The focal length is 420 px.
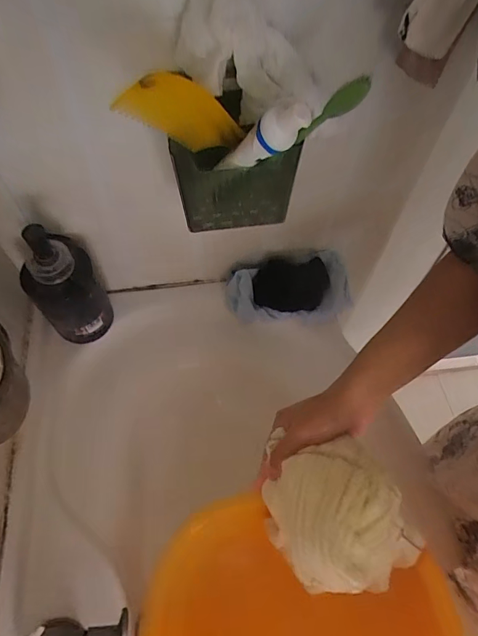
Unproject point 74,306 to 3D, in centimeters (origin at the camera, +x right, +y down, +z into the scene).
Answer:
(-18.9, -1.3, 48.5)

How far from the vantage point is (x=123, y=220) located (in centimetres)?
49.2

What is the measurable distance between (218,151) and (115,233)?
0.194 metres

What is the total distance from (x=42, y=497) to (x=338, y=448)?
365 mm

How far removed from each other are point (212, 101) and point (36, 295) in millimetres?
283

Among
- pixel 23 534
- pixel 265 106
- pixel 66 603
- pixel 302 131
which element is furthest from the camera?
pixel 23 534

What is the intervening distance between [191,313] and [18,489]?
30.9cm

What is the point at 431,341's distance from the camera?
1.321 feet

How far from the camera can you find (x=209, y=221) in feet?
1.416

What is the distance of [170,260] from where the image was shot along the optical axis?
0.567 m

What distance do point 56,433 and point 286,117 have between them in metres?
0.456

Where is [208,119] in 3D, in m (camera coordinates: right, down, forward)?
(-0.025, -0.162, 0.343)

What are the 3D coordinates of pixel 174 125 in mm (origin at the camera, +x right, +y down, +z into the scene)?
(-50, -151, 330)

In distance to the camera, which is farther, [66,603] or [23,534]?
[23,534]

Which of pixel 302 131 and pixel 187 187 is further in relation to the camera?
pixel 187 187

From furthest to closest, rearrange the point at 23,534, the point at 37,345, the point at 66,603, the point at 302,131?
the point at 37,345 > the point at 23,534 > the point at 66,603 > the point at 302,131

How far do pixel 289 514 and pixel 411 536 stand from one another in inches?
4.20

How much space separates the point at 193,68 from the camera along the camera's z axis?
39.7cm

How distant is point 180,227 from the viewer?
1.660 ft

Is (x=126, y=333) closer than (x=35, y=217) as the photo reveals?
No

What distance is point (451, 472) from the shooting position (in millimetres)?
436

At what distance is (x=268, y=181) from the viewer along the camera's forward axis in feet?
1.213

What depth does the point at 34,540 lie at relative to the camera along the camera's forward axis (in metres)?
0.479
